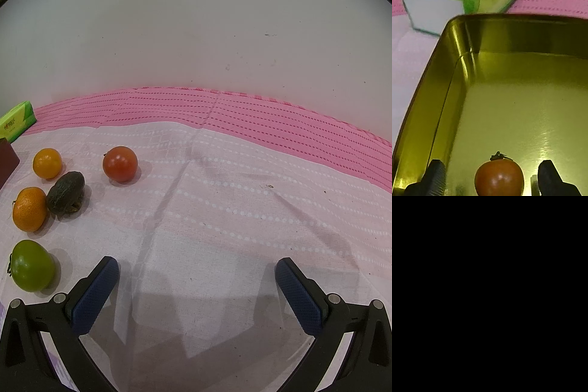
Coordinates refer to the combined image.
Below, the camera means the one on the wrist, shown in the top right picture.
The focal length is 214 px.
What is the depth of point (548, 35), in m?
0.18
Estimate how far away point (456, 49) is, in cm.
18.9
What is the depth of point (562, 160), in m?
0.15
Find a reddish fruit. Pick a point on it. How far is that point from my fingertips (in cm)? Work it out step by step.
Where the fingertips would meet: pixel (491, 165), depth ~ 13.1 cm
Reddish fruit: pixel (499, 183), depth ~ 12.0 cm
Forward = object depth - fingertip depth = 12.0 - 13.1 = -1.1 cm
Right of the fingertips ~ 0.4 cm
Down from the fingertips ~ 0.8 cm
Straight-line distance = sqrt(forward**2 + right**2 + down**2) = sqrt((-1.1)**2 + 0.4**2 + 0.8**2) = 1.4 cm
